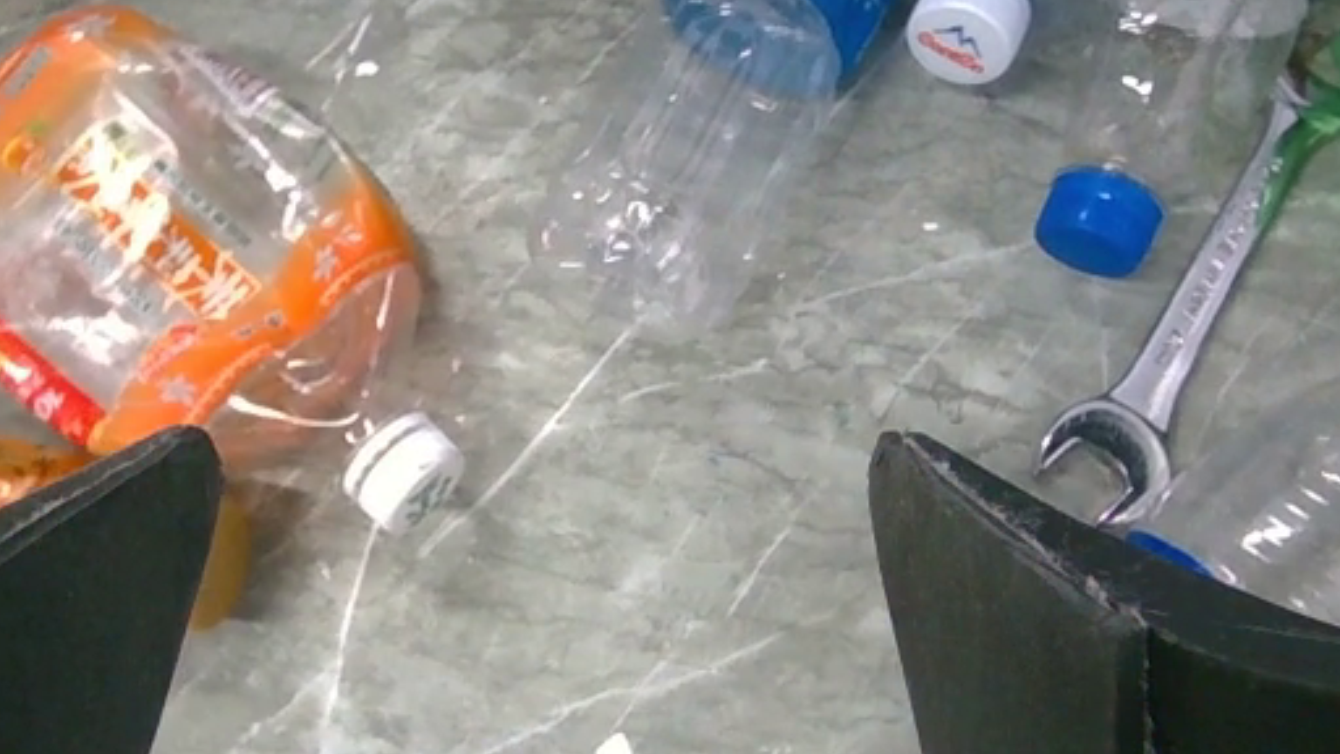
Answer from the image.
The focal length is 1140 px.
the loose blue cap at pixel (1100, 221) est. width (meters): 0.029
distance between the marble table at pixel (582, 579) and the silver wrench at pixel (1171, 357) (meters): 0.180
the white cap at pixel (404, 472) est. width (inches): 1.2
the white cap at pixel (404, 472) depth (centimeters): 30.2
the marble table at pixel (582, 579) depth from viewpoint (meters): 0.333
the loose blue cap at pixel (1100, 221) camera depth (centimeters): 30.8
